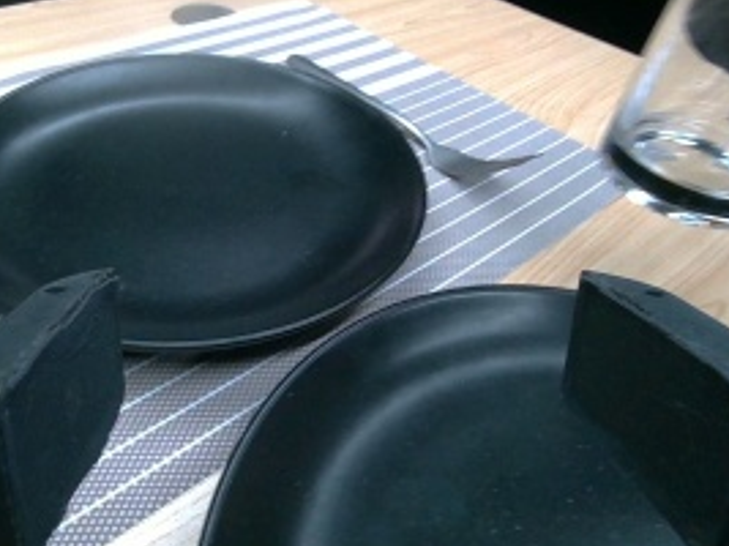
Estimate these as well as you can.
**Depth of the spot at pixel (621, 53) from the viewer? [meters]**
0.486 metres

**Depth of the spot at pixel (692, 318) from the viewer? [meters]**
0.085 metres

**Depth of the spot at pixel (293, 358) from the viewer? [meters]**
0.220 metres

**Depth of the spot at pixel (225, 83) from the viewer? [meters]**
0.323 metres

